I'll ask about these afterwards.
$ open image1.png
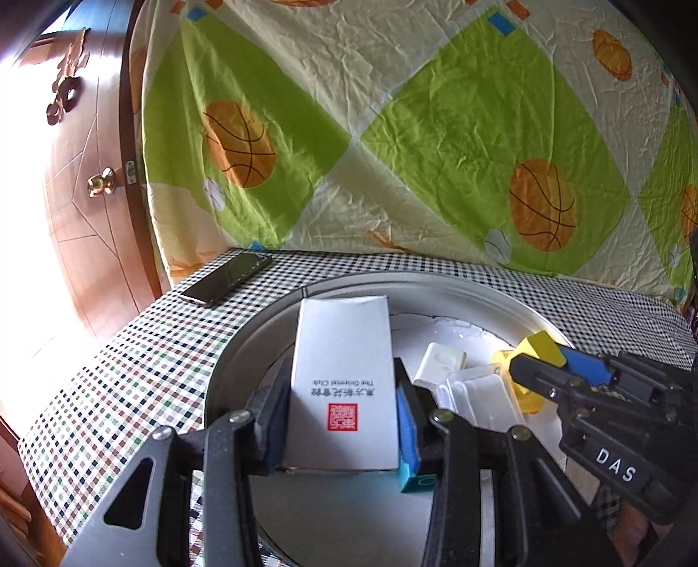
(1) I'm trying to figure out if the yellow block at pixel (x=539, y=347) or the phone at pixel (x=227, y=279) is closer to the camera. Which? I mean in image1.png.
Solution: The yellow block
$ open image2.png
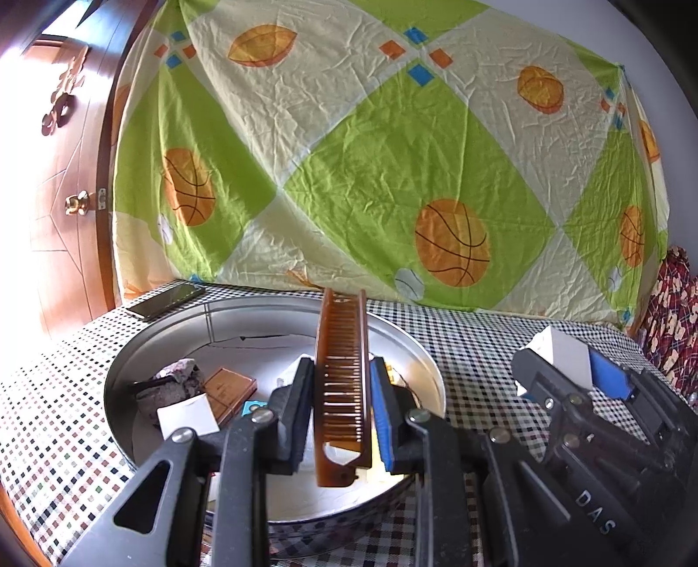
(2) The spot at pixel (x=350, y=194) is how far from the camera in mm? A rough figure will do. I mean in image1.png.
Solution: Around 403 mm
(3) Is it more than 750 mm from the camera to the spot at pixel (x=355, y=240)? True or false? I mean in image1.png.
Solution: False
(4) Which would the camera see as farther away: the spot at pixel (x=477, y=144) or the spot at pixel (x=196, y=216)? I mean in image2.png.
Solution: The spot at pixel (x=196, y=216)
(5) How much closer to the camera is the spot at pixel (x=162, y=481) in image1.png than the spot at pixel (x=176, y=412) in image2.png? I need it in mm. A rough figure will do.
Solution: 100 mm
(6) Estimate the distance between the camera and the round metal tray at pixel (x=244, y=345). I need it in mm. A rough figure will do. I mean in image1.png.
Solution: Around 191 mm
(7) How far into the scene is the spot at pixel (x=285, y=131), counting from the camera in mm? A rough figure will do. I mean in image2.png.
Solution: Around 386 mm
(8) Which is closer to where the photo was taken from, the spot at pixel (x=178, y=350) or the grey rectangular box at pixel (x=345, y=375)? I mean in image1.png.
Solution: The grey rectangular box at pixel (x=345, y=375)
